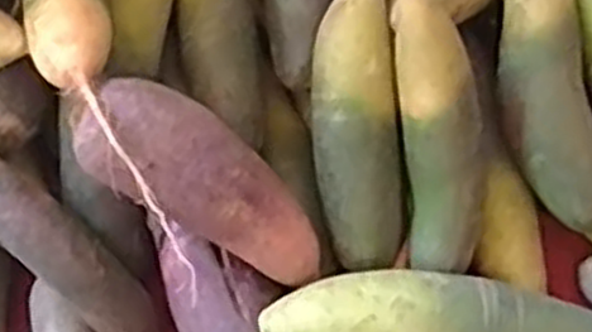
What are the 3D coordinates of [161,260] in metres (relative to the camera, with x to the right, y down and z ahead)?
(-0.096, 0.068, 0.687)

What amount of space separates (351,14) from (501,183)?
0.546ft

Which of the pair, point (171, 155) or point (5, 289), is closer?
point (171, 155)

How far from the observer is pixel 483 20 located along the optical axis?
2.339 ft

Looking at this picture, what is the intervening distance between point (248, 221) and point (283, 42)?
0.149m

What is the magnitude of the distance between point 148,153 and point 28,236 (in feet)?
0.357

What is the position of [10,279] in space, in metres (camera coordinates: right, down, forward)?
(-0.206, 0.082, 0.689)

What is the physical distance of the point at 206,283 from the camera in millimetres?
660

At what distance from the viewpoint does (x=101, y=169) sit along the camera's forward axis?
23.81 inches

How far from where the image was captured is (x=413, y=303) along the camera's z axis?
619mm

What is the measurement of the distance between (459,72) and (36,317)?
33.7cm

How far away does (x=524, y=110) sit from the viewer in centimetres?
67.3

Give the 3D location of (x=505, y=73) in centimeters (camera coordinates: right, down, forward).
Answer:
(14.6, -6.4, 68.5)

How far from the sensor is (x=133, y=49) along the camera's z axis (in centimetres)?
66.9

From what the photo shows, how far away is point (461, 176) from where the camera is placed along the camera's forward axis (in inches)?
25.84

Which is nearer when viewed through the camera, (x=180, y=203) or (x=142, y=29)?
(x=180, y=203)

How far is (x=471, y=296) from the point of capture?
0.625 metres

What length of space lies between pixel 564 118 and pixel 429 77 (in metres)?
0.101

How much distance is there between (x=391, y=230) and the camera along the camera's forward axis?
672 millimetres

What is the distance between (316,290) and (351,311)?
29 mm
